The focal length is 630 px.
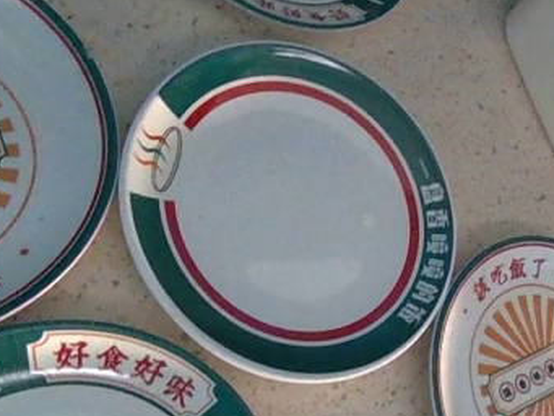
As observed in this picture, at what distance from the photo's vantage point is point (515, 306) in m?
0.36

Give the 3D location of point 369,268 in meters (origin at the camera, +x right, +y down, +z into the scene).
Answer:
(0.050, 0.033, 0.336)

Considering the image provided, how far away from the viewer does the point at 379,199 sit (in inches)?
13.91

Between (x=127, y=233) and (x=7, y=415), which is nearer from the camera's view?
(x=7, y=415)

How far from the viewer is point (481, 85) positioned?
0.42m

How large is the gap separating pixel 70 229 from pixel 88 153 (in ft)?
0.12

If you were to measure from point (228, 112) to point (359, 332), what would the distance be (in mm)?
132

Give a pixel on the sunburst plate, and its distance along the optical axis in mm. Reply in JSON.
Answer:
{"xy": [549, 390], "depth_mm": 355}

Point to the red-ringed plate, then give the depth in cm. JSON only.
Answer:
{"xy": [283, 208], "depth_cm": 33.5}

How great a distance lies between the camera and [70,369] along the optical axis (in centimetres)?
26.9

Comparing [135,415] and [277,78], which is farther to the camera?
[277,78]

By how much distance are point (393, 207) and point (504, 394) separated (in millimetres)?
125

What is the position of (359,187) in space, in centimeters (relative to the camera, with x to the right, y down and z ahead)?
(4.7, -1.1, 35.3)

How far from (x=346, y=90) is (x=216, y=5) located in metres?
0.09

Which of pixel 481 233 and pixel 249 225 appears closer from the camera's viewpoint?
pixel 249 225

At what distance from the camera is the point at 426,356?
1.104 ft

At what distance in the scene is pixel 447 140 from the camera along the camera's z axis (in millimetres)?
394

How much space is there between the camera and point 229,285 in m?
0.31

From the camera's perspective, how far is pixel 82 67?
1.009ft
